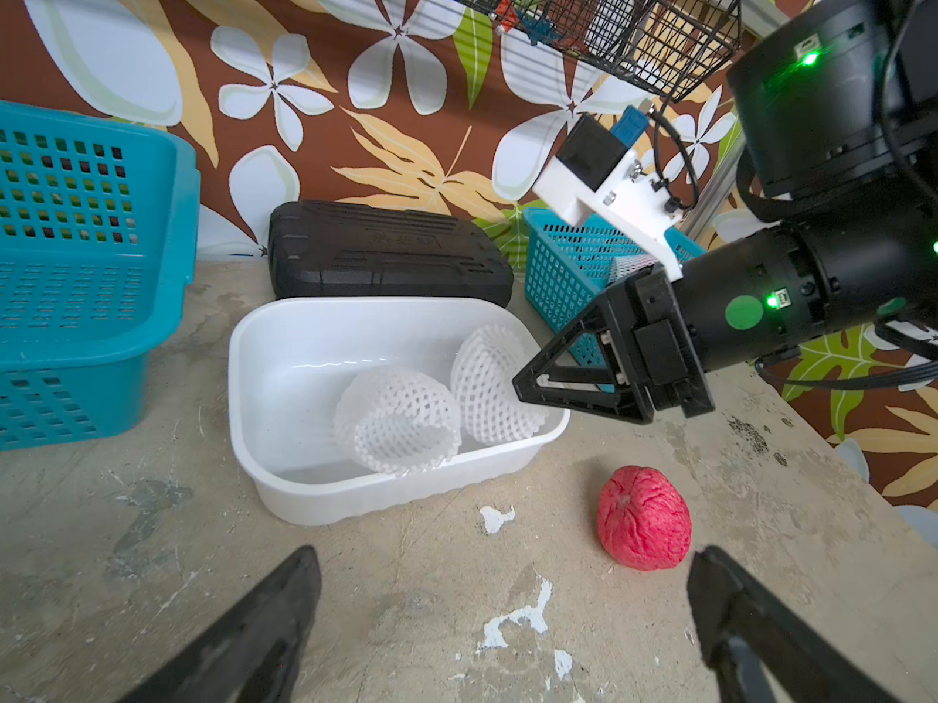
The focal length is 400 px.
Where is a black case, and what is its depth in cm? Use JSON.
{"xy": [341, 247], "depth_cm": 37.5}
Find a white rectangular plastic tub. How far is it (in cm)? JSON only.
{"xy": [302, 345], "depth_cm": 33.0}
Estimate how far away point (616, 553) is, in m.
0.31
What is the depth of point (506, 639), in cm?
25.6
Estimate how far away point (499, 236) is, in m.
0.60
